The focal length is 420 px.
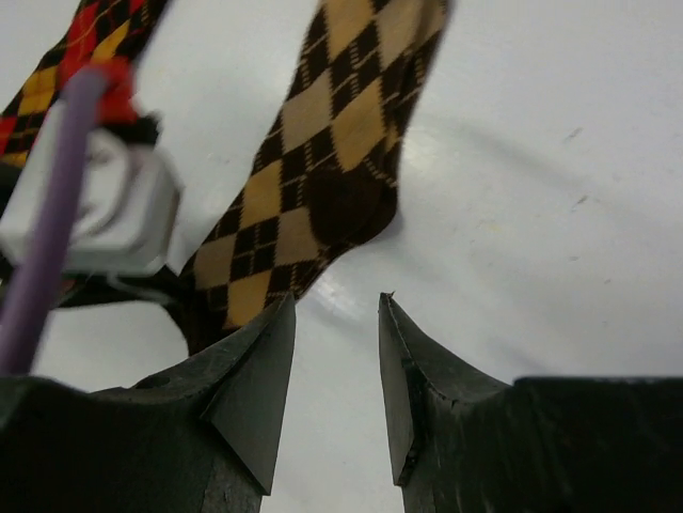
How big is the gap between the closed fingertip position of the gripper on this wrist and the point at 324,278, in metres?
0.125

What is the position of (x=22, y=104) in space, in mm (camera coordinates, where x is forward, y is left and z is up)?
(363, 287, 131)

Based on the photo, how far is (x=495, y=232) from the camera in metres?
0.236

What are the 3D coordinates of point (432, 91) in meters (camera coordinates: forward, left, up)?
(0.247, -0.049, 0.096)

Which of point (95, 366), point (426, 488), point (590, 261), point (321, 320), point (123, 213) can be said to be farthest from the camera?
point (95, 366)

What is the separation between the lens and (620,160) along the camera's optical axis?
0.213 metres

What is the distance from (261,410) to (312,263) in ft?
0.572

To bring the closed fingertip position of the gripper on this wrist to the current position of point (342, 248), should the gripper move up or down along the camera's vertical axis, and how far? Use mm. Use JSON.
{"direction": "up", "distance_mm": 22}

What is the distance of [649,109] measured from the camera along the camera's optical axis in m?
0.209

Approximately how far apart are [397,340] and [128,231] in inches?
3.75

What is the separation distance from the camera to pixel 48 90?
1.147 feet

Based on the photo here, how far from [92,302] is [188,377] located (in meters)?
0.225

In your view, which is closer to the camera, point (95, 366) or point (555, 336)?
point (555, 336)

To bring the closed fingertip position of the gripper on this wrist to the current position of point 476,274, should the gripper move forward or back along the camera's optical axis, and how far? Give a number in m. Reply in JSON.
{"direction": "forward", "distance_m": 0.091}

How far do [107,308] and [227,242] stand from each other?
13.7 centimetres

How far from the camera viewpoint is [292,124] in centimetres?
27.8

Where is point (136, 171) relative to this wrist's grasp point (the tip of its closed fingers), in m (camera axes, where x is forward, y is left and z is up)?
(-0.006, 0.068, 0.047)

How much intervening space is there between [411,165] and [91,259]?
17.5cm

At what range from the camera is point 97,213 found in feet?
0.440

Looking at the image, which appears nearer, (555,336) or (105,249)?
(105,249)

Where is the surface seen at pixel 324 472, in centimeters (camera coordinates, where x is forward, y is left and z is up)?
(27.7, 1.7, -14.5)

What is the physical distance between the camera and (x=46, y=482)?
36mm

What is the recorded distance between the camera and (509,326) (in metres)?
0.234

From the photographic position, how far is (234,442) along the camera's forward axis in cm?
7.7

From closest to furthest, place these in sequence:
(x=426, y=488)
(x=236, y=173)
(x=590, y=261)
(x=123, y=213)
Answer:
(x=426, y=488), (x=123, y=213), (x=590, y=261), (x=236, y=173)

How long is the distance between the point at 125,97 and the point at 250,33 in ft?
0.588

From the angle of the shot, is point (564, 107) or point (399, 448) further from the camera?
point (564, 107)
